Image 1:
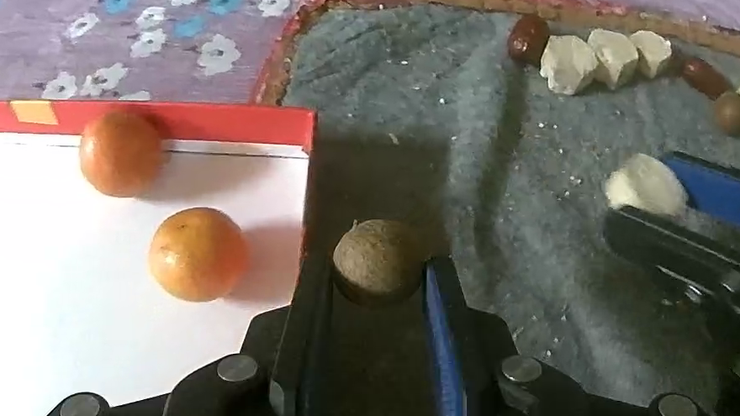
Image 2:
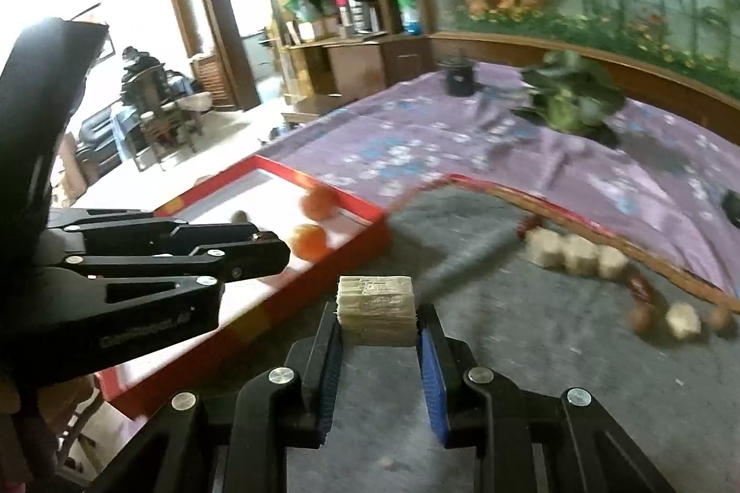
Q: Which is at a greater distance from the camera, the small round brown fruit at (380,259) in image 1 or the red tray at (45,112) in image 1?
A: The red tray.
